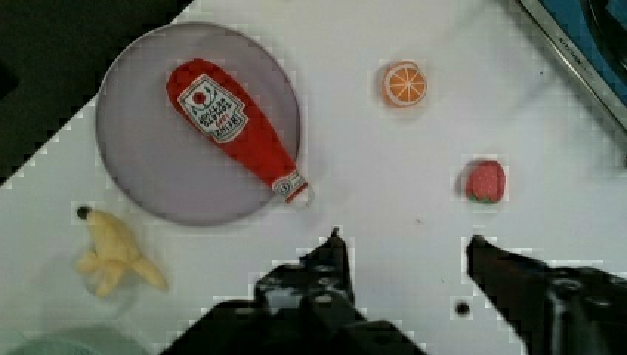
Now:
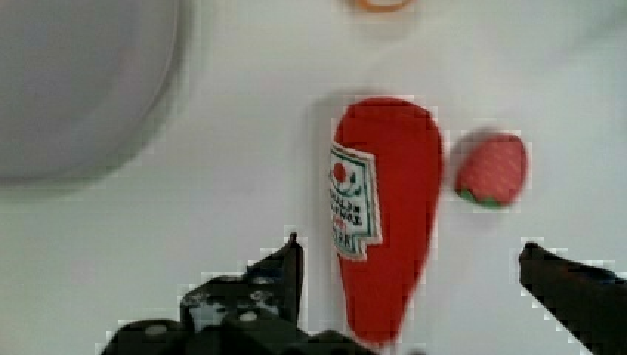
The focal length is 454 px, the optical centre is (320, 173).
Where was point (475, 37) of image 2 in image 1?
[320, 57]
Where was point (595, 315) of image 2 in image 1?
on the gripper
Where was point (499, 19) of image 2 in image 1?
[331, 46]
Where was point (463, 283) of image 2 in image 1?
[330, 184]
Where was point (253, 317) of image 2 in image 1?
on the gripper
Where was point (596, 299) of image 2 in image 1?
on the gripper
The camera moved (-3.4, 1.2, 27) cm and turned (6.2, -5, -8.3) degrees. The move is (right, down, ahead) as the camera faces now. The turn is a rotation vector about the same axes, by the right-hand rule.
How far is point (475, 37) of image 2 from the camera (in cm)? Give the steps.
In image 1: (320, 57)
Lens distortion: small
Without the rotation = (320, 57) rotated by (-6.2, 5, 8.3) degrees = (372, 112)
Disparity in x = 372 − 475 = -103 px
Pixels from centre = 372 − 320 = 52 px
Depth = (focal length × move right − pixels from centre × move ahead) / disparity = (454 × (-3.4) − 52 × 27) / (-103) = (-1543.6 − 1404) / (-103) = -2947.6 / (-103) = 28.6 cm
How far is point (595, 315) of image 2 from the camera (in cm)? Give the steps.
In image 1: it moves with the camera, so can't triangulate
Estimated depth ≈ 12.7 cm
